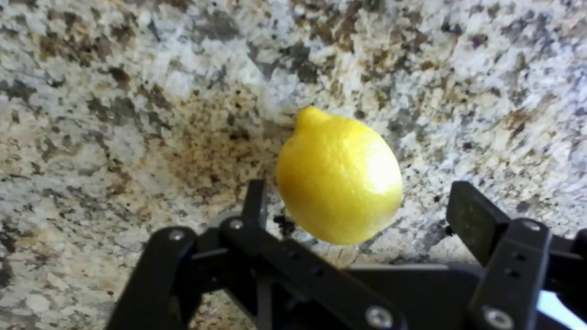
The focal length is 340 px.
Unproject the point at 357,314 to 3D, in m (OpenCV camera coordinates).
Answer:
(0.013, 0.031, 0.070)

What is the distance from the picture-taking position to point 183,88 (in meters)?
0.169

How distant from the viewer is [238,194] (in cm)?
20.4

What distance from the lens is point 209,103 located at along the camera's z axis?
0.174 metres

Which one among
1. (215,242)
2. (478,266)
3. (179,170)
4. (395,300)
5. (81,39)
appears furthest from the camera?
(478,266)

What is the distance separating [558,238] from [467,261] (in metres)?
0.136

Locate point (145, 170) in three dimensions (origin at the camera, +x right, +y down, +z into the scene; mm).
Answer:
(-85, 2, 191)

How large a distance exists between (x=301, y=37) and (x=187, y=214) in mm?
125

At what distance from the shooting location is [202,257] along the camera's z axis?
0.110 metres

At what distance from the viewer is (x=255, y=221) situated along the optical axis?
124mm

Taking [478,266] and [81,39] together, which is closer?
[81,39]

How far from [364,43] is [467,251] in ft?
0.551

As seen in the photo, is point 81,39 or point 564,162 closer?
point 81,39

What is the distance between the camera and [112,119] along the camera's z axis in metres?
0.175

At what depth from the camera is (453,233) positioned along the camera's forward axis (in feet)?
0.757

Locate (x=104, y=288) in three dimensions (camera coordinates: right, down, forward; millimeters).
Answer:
(-135, 86, 237)

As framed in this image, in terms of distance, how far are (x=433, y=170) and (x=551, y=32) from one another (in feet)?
0.292

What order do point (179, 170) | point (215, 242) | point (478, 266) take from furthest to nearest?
point (478, 266)
point (179, 170)
point (215, 242)

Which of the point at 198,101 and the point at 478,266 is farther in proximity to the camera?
the point at 478,266

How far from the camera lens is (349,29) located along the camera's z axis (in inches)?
6.28

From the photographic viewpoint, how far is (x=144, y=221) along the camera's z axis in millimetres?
210

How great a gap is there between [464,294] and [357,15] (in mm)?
125

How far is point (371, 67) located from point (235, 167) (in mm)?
91
